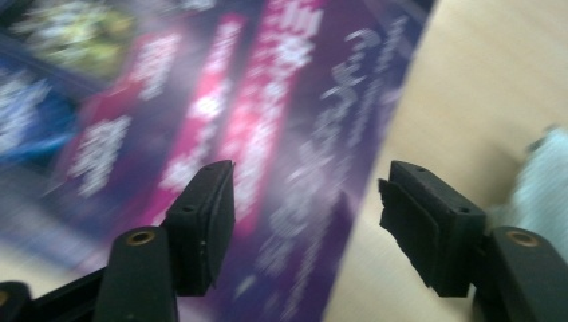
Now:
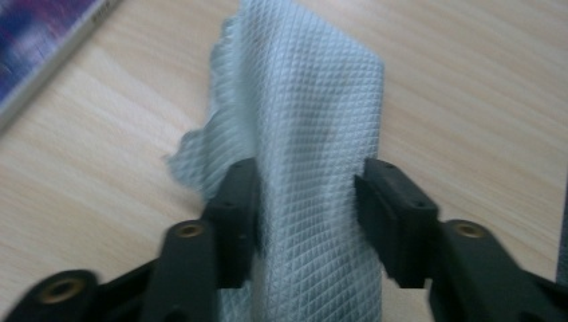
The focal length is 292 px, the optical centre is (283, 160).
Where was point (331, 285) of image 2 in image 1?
out of view
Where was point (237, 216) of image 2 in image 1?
on the gripper
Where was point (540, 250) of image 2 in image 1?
out of view
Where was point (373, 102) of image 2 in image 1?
out of view
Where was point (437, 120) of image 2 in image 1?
out of view
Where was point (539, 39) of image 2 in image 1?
out of view
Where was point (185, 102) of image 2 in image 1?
hidden
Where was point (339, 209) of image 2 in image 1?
out of view
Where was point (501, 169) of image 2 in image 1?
out of view
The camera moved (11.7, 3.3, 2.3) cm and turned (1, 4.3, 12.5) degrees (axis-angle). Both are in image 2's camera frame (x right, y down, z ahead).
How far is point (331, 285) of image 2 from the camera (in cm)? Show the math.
Match in image 1: out of view, so can't triangulate
Estimated depth ≈ 8.4 cm
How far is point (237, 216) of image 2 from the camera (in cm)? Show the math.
Match in image 1: it moves with the camera, so can't triangulate
Estimated depth ≈ 6.7 cm
